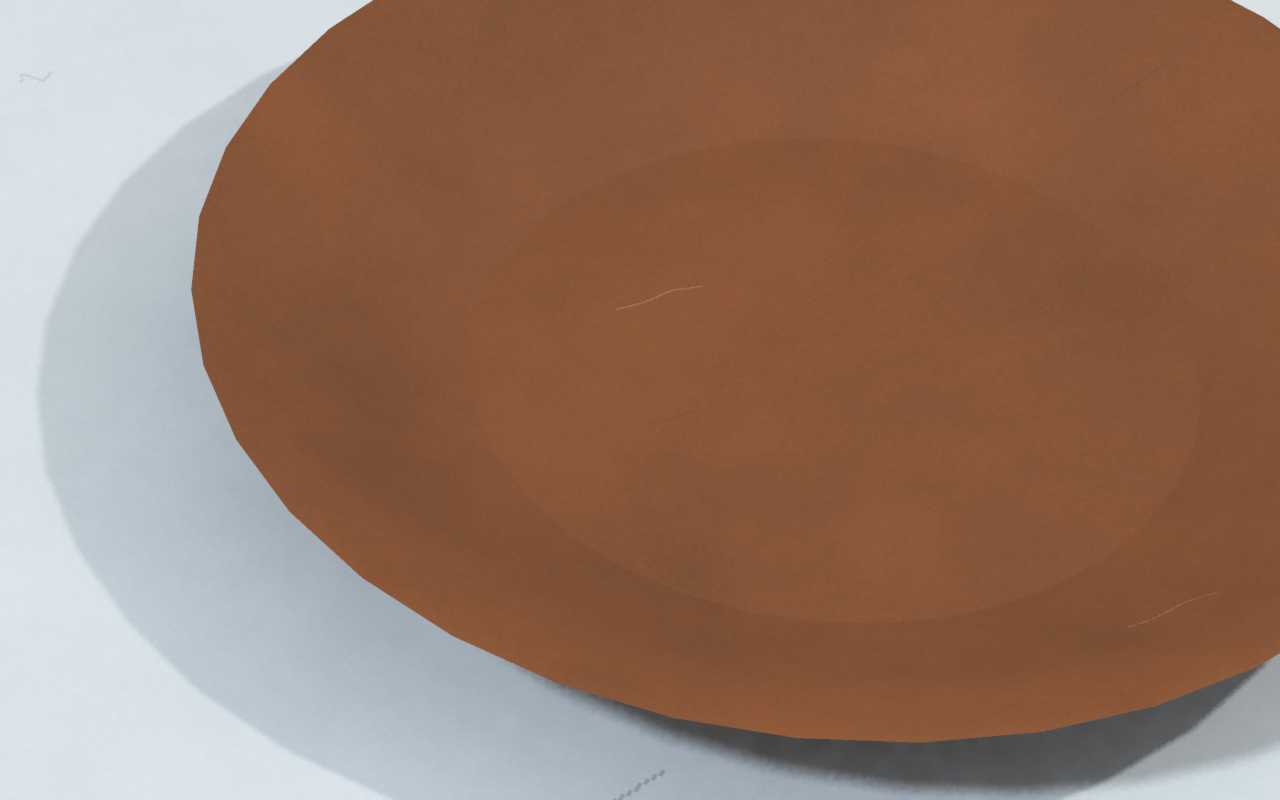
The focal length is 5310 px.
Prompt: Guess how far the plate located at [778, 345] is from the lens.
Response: 88.5 centimeters

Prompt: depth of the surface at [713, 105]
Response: 92.8 centimeters

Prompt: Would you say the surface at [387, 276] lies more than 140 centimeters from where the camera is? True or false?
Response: false

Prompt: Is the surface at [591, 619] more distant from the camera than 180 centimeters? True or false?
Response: false

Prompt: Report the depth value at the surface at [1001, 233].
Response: 91.0 centimeters

